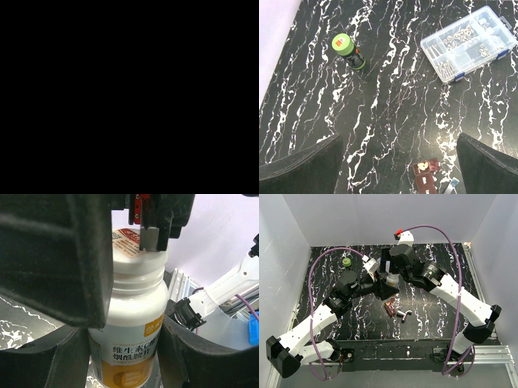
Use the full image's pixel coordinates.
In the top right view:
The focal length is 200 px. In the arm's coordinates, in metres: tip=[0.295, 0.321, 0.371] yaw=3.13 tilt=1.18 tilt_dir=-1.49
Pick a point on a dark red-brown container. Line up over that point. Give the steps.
Dark red-brown container: pixel (426, 181)
Going straight down, the gripper lands at: (434, 161)
Error right in the image ≈ -0.020 m
Error up in the image ≈ -0.043 m
Image right, in the arm's axes = (cos(yaw), sin(yaw)) = (cos(3.13), sin(3.13)) = (-1.000, 0.012)
Image up, in the arm's axes = (-sin(yaw), cos(yaw)) = (-0.012, -1.000)
Move = error right · image right + error up · image up = -0.020 · (-1.000, 0.012) + (-0.043) · (-0.012, -1.000) = (0.021, 0.043) m
Goal = tip + move = (0.295, 0.321) + (0.021, 0.043) = (0.316, 0.364) m
Distance to move = √(0.021² + 0.043²) = 0.048 m
Lined up already (within 0.02 m)? 0.048 ≥ 0.02, so no
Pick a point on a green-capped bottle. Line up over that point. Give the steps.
Green-capped bottle: pixel (349, 51)
Going straight down, the gripper lands at: (434, 161)
Error right in the image ≈ -0.193 m
Error up in the image ≈ 0.275 m
Image right, in the arm's axes = (cos(yaw), sin(yaw)) = (cos(3.13), sin(3.13)) = (-1.000, 0.012)
Image up, in the arm's axes = (-sin(yaw), cos(yaw)) = (-0.012, -1.000)
Move = error right · image right + error up · image up = -0.193 · (-1.000, 0.012) + 0.275 · (-0.012, -1.000) = (0.190, -0.277) m
Goal = tip + move = (0.295, 0.321) + (0.190, -0.277) = (0.485, 0.044) m
Distance to move = √(0.190² + (-0.277)²) = 0.336 m
Lined up already (within 0.02 m)? 0.336 ≥ 0.02, so no
